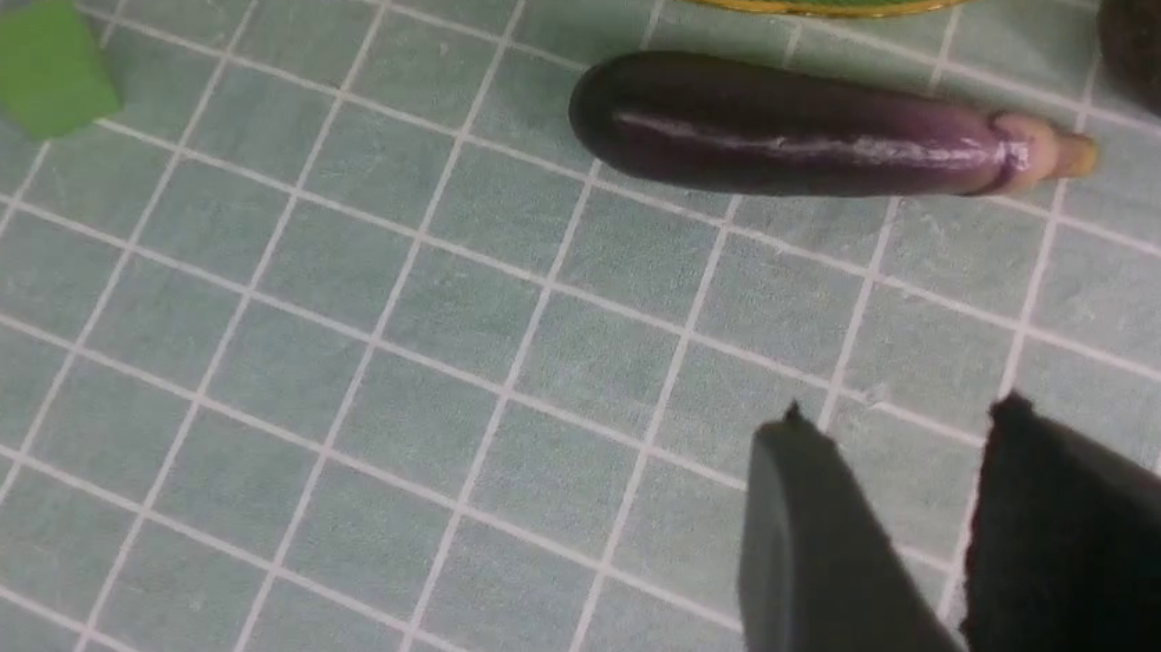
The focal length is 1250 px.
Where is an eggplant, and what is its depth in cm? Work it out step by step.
Pixel: (701, 122)
Opposite edges: (570, 98), (1037, 182)
Size in the image = √((1037 - 570)² + (182 - 98)²) = 474 px
True size ≈ 15.1 cm
Depth = focal length · true size / size in the image = 1250 · 15.1 / 474 = 39.8 cm
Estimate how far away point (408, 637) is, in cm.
39.3
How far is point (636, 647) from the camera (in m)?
0.384
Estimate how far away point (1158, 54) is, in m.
0.390
